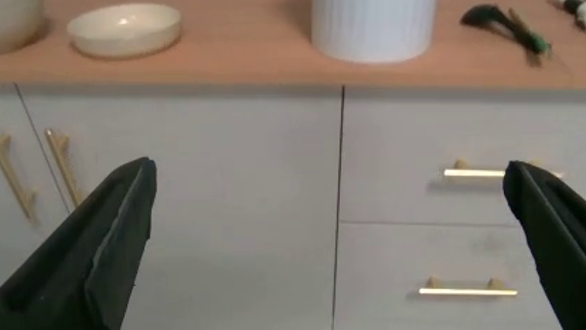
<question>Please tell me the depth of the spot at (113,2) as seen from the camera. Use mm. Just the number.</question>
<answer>704</answer>
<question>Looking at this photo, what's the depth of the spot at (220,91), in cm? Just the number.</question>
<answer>51.2</answer>
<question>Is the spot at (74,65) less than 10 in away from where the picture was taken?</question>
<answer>No.</answer>
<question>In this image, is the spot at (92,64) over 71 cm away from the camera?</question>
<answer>No.</answer>
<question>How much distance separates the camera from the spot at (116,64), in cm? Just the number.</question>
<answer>50.3</answer>
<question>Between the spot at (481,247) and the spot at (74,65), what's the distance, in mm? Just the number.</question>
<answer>551</answer>
